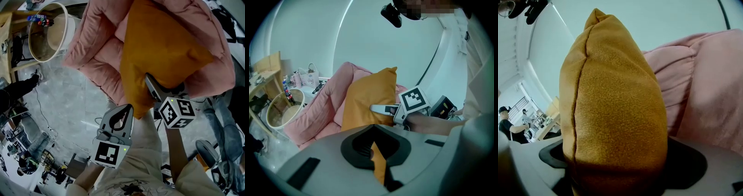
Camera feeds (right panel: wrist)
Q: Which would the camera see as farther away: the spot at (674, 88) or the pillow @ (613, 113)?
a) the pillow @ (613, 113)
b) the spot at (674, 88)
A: b
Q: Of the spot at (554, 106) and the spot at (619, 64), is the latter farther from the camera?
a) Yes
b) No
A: b
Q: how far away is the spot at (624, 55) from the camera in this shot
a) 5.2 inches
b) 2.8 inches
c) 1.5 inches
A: b
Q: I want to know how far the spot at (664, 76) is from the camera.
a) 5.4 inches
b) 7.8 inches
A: a
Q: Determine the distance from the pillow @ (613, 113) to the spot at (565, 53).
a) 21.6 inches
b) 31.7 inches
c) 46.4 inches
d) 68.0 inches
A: c
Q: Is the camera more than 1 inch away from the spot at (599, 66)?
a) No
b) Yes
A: b
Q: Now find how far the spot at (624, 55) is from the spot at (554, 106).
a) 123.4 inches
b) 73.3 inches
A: b
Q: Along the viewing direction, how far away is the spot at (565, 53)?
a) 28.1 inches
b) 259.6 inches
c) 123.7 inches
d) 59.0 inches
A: a
